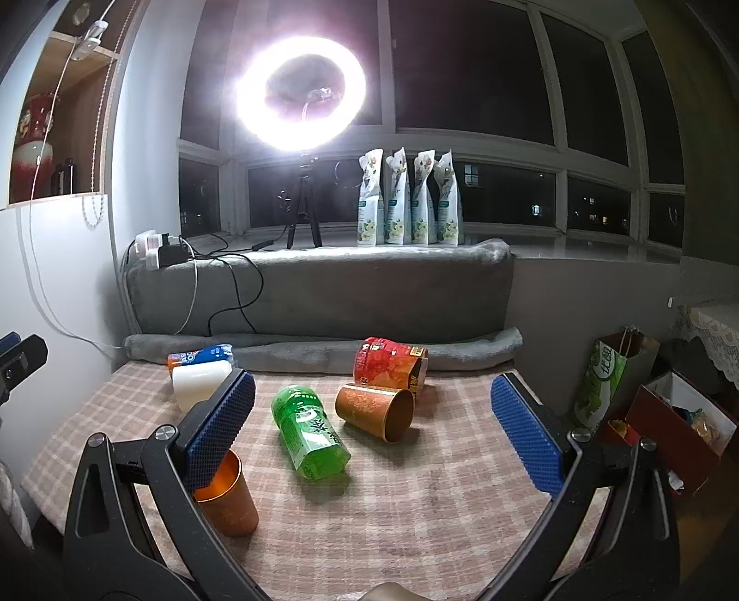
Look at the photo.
<question>At what distance from the camera does the point at (x=143, y=268) appear? (in meters) Just the number.</question>
<answer>0.476</answer>
<question>Of the two, the blue-orange packet @ (x=201, y=356) and the table @ (x=416, y=509), which one is farther back?</question>
<answer>blue-orange packet</answer>
<question>Which has the larger depth value, the green bottle @ (x=310, y=432) or the point at (x=322, y=352)?</question>
<answer>point at (x=322, y=352)</answer>
<question>Report the depth difference of the point at (x=237, y=214) with respect to the point at (x=315, y=372). (in meters) Just the number.</question>
<answer>0.674</answer>
<question>how far away is the point at (x=213, y=111) from the camera in this shot
(in meters) Just the number.</question>
<answer>0.931</answer>
<question>Tell me the distance from the viewpoint to the red snack canister @ (x=388, y=365). (in meters) Just the number.</question>
<answer>0.377</answer>
